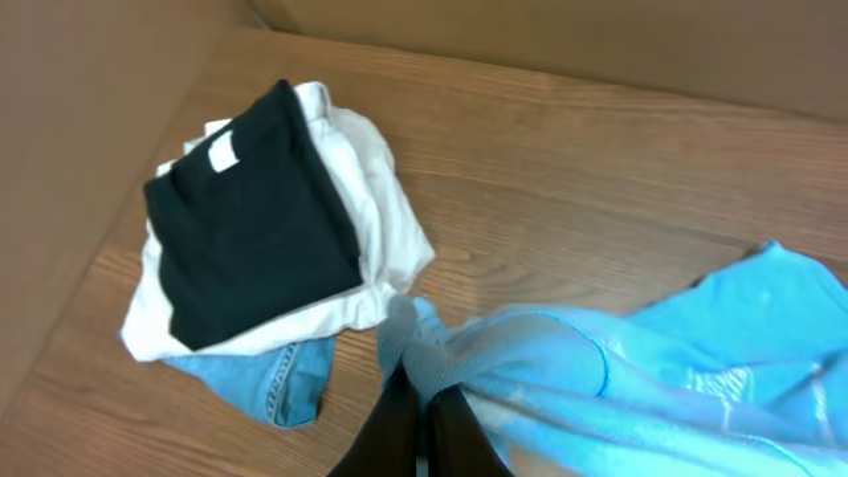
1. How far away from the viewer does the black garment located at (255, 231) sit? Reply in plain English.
Looks like 39.9 centimeters.
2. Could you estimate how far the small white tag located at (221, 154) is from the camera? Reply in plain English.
Estimated at 40.7 centimeters.
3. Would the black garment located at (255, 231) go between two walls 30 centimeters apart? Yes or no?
yes
